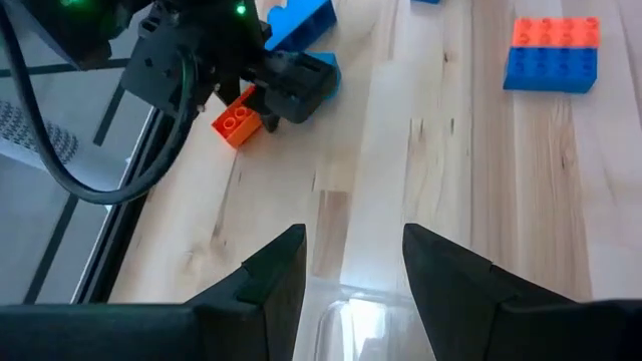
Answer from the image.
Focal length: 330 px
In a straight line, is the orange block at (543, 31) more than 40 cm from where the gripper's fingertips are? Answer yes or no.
No.

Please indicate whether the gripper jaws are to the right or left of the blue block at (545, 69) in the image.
Left.

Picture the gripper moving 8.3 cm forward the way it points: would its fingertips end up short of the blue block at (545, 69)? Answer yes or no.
Yes.

